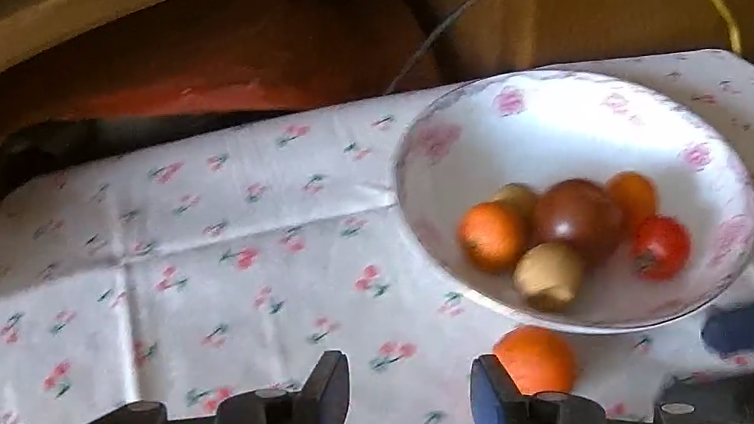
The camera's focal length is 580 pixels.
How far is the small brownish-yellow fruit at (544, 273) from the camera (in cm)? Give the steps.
Physical span ~ 2.7 cm
Edges: (518, 263), (579, 288)
Span in pixels = sqrt((579 - 518)**2 + (288 - 263)**2) = 66 px
Distance = focal length * physical span / span in pixels = 580 * 2.7 / 66 = 23.7 cm
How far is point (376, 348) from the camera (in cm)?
24.8
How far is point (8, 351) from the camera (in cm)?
23.7
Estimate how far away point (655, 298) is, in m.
0.243
